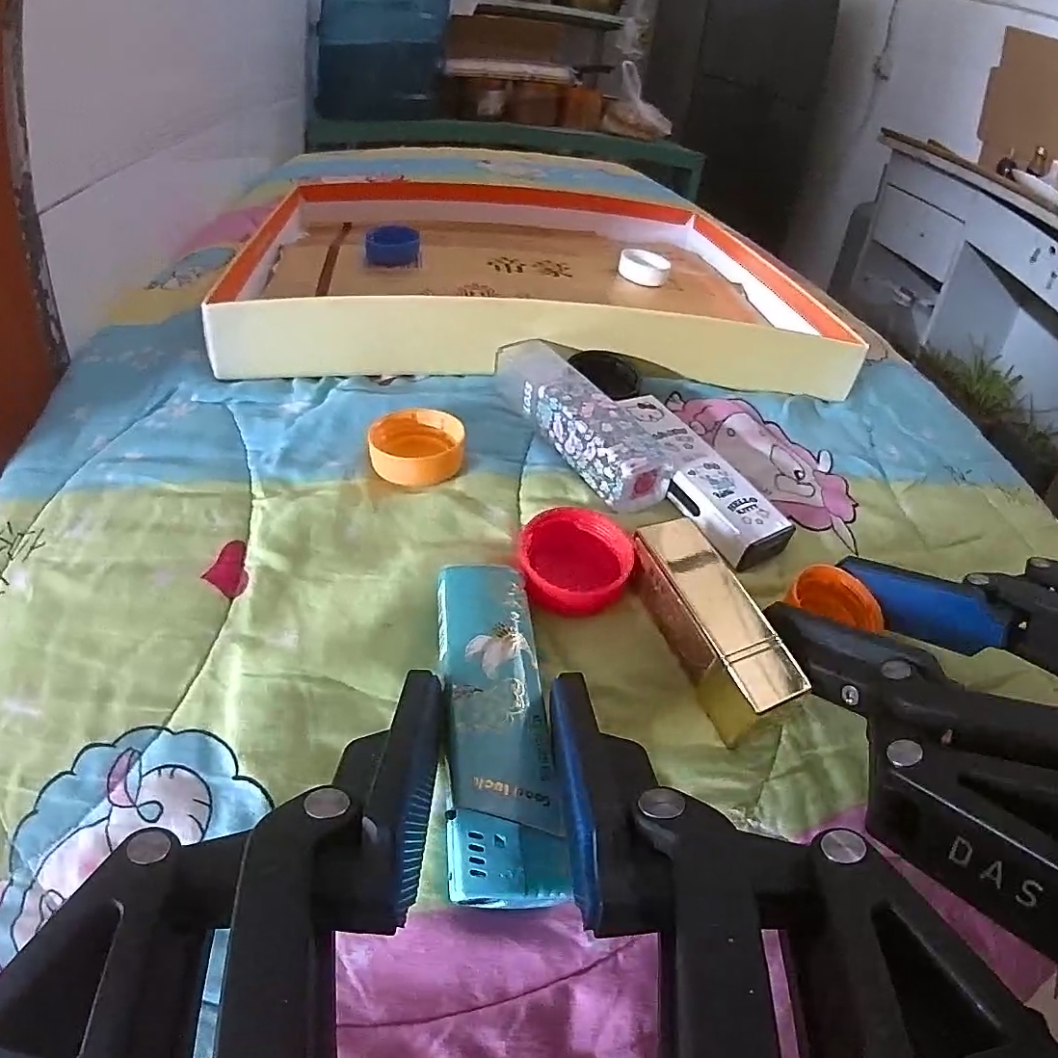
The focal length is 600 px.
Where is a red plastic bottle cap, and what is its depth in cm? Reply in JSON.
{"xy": [577, 555], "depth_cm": 16.3}
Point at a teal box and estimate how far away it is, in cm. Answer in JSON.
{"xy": [508, 859], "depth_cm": 9.8}
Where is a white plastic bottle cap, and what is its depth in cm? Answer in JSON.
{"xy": [647, 268], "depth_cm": 31.3}
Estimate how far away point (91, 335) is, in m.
0.24
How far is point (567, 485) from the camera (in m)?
0.19
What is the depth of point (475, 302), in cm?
21.1
